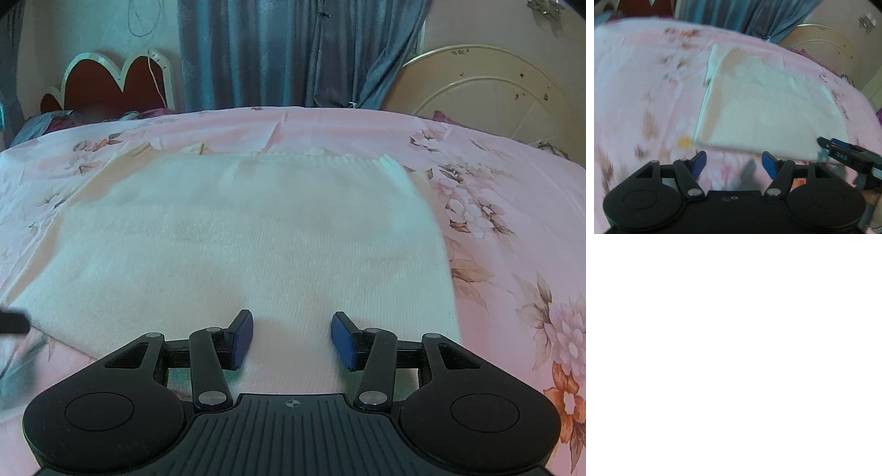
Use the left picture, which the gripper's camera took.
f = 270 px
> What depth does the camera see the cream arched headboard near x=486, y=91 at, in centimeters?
approximately 110.1 cm
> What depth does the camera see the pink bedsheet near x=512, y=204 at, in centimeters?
approximately 26.1 cm
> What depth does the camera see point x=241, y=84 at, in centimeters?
approximately 130.1 cm
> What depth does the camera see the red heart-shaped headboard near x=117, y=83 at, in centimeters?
approximately 128.4 cm
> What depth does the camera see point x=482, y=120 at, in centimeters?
approximately 123.3 cm
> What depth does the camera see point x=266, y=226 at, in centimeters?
approximately 22.1 cm
